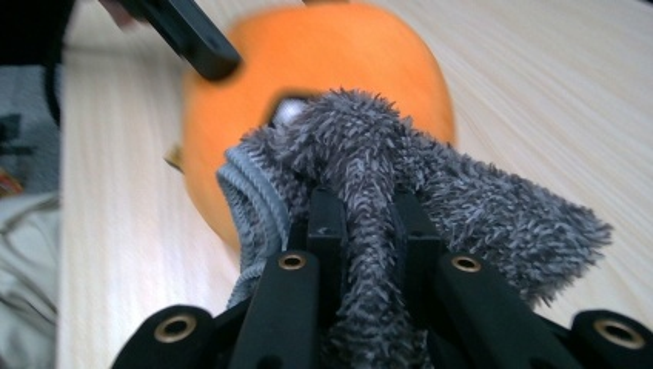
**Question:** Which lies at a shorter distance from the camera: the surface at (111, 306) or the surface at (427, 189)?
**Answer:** the surface at (427, 189)

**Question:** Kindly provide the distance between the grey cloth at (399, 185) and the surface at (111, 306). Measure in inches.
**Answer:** 5.5 inches

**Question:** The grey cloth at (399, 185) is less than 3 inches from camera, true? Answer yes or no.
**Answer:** no

